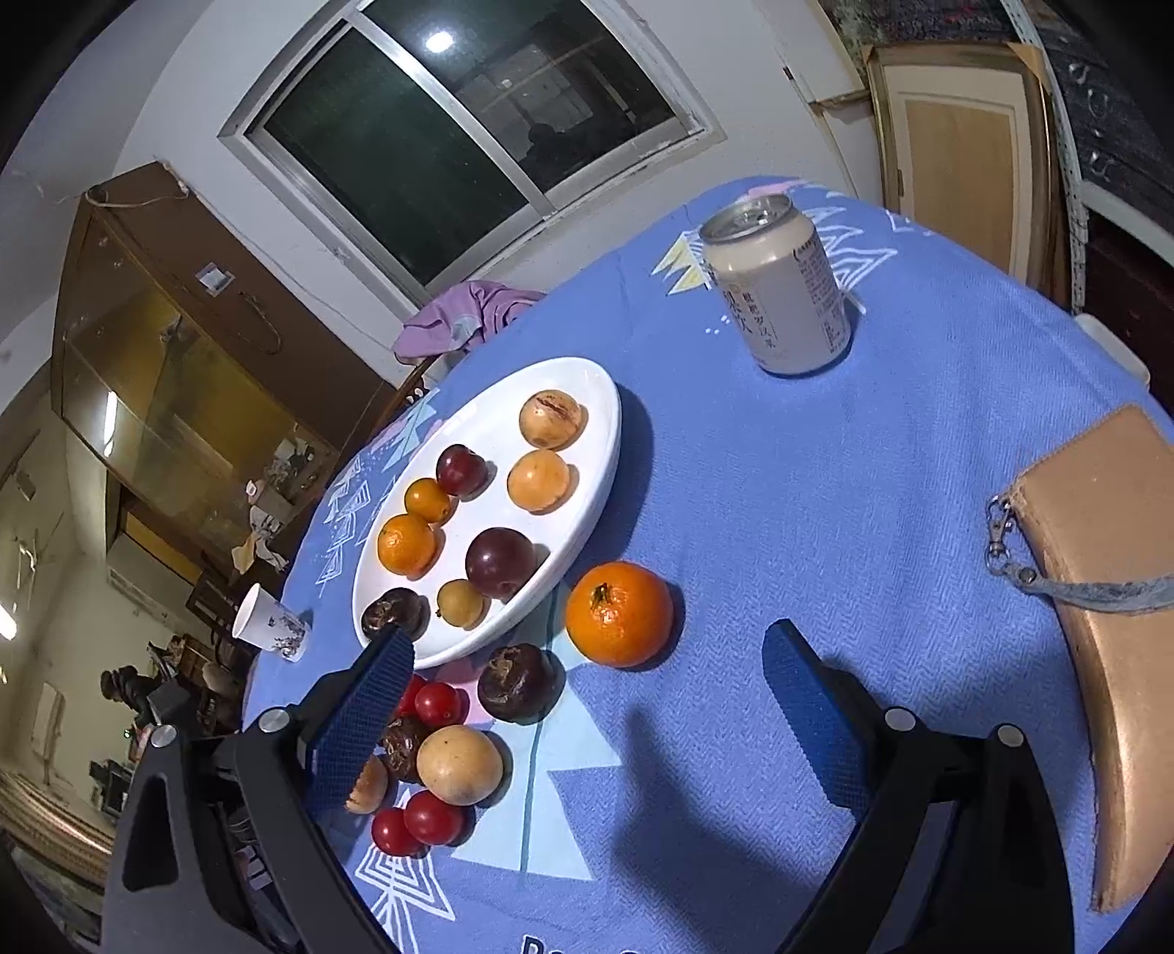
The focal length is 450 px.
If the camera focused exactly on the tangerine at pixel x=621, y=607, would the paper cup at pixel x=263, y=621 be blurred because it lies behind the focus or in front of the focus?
Behind the focus.

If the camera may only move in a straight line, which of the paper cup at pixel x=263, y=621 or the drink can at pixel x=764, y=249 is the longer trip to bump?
The paper cup.

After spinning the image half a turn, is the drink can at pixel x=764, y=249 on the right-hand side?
No.

